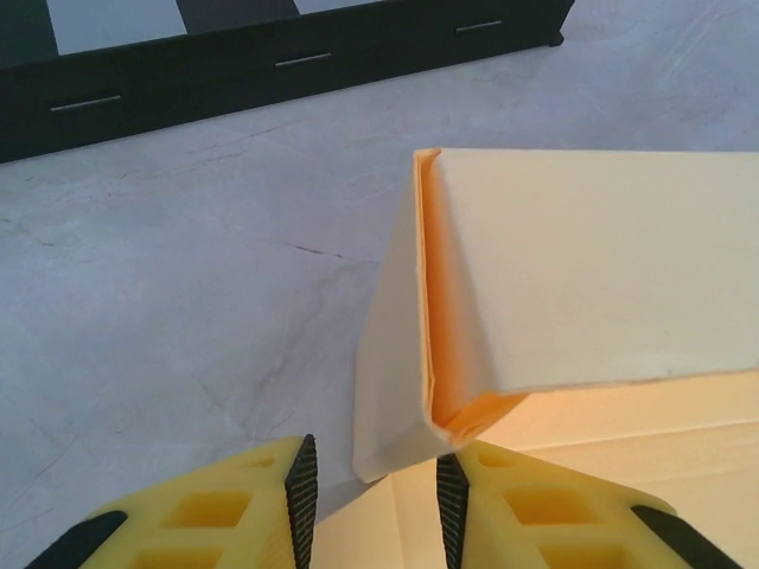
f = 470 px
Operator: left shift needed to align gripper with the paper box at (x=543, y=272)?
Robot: no
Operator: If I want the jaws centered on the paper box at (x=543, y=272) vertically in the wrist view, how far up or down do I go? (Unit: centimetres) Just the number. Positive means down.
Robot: -4.7
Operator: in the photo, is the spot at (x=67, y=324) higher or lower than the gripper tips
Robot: higher
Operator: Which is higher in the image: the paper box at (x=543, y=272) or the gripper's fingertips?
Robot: the paper box at (x=543, y=272)
